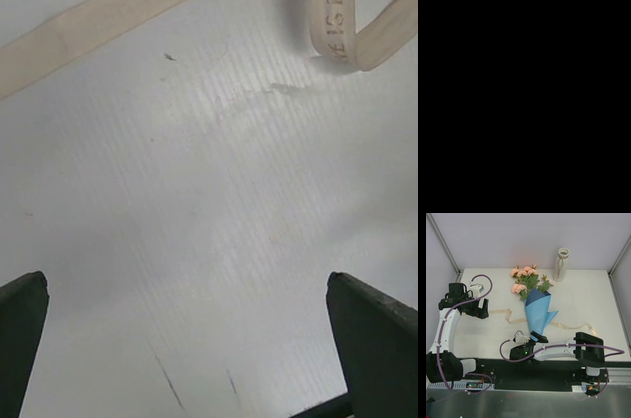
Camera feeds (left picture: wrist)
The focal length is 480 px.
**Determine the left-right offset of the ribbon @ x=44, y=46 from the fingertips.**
Left 3.3 in.

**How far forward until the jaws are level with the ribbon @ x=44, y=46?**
6.9 in.

